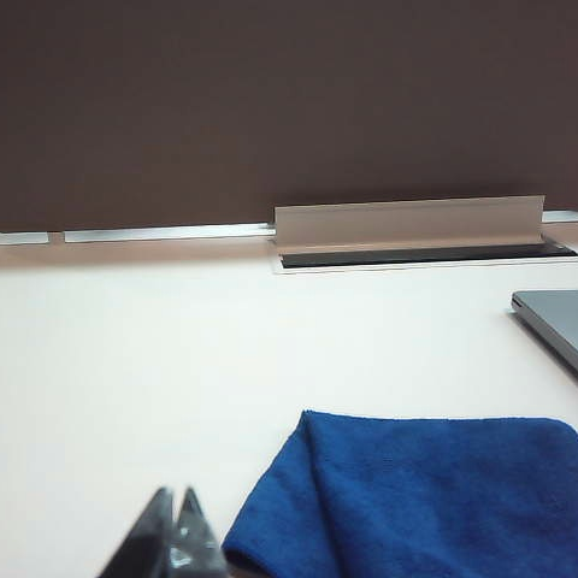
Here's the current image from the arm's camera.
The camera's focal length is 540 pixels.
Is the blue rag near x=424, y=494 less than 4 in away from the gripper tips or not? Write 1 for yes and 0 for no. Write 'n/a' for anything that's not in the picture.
0
